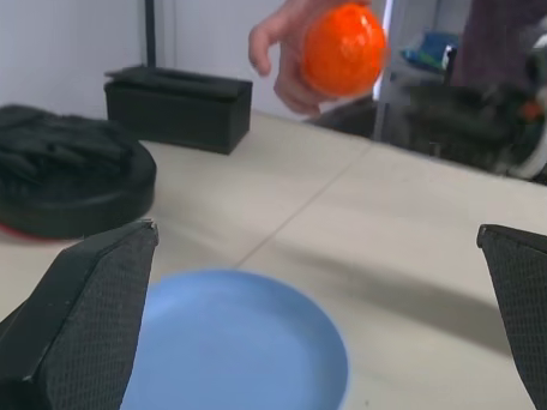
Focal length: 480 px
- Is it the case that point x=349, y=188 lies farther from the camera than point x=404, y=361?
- yes
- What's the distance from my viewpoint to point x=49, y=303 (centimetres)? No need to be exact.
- approx. 7 centimetres
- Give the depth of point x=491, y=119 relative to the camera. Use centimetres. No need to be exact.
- approx. 33 centimetres
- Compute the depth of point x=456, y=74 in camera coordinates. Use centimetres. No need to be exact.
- approx. 85 centimetres
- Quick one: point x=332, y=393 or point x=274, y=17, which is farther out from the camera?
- point x=274, y=17
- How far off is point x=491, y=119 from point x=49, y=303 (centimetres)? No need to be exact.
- approx. 34 centimetres
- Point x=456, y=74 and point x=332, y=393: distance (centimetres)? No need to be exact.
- approx. 71 centimetres
